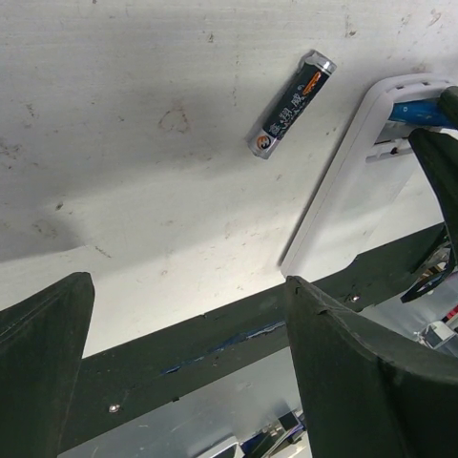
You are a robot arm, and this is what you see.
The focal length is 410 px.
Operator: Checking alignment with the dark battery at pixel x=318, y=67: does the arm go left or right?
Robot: I'd say right.
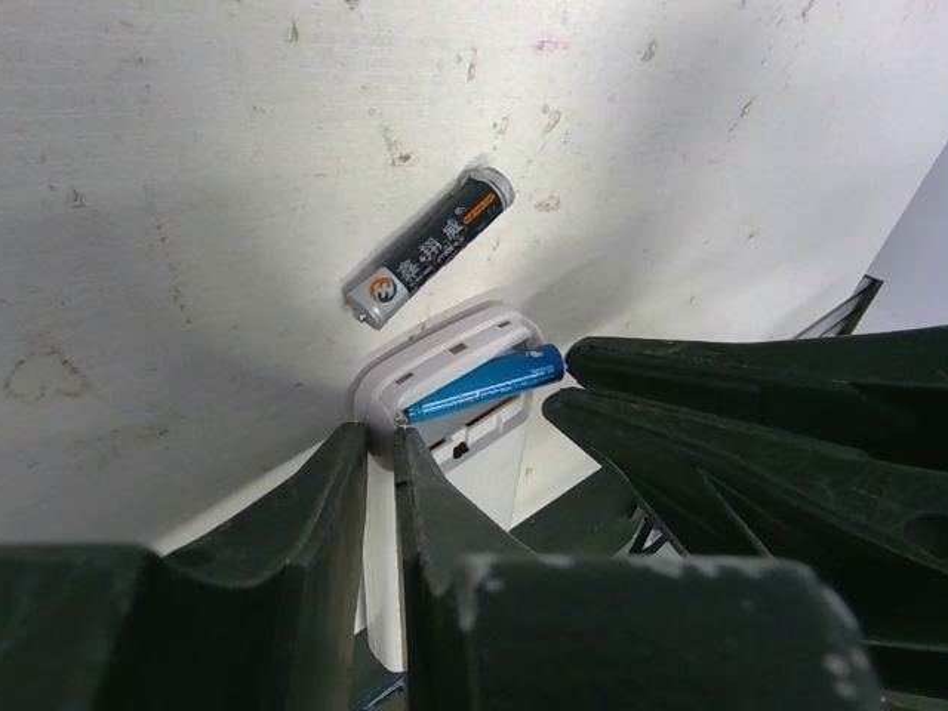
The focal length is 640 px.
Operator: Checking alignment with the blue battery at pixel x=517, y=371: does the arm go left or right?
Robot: I'd say right.
